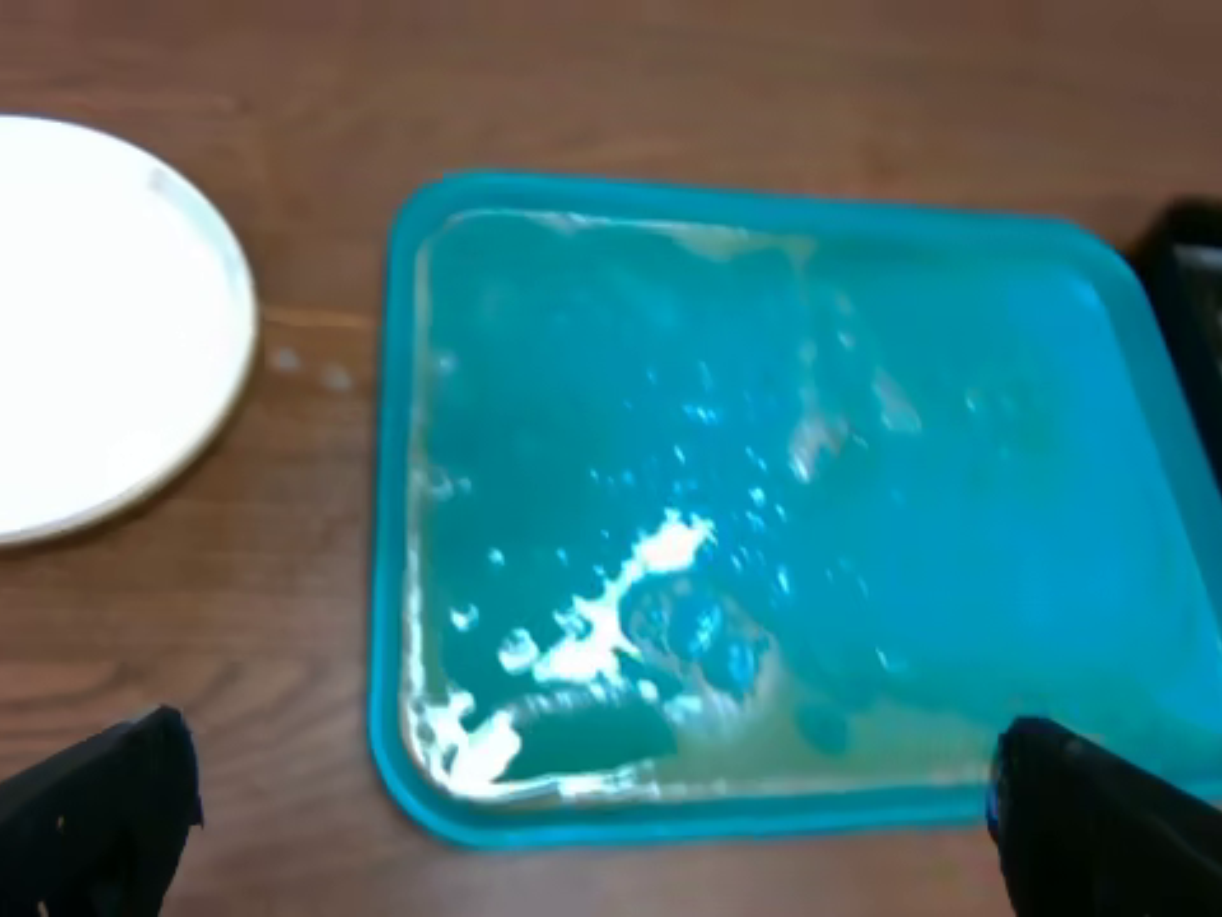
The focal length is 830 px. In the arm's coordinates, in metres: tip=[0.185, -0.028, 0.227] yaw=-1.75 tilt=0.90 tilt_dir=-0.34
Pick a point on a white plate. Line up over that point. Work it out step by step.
White plate: at (16, 304)
Where the gripper would land: (462, 807)
Offset right in the image ≈ -0.200 m
Offset up in the image ≈ 0.191 m
Image right, in the arm's axes = (cos(yaw), sin(yaw)) = (cos(-1.75), sin(-1.75)) = (-0.178, -0.984)
Image up, in the arm's axes = (-sin(yaw), cos(yaw)) = (0.984, -0.178)
Move = offset right × image right + offset up × image up = -0.200 × (-0.178, -0.984) + 0.191 × (0.984, -0.178) = (0.224, 0.163) m
Goal = tip + move = (0.185, -0.028) + (0.224, 0.163) = (0.409, 0.135) m
Length of the move = √(0.224² + 0.163²) = 0.277 m
Lined up already (within 0.02 m)? 0.277 ≥ 0.02, so no
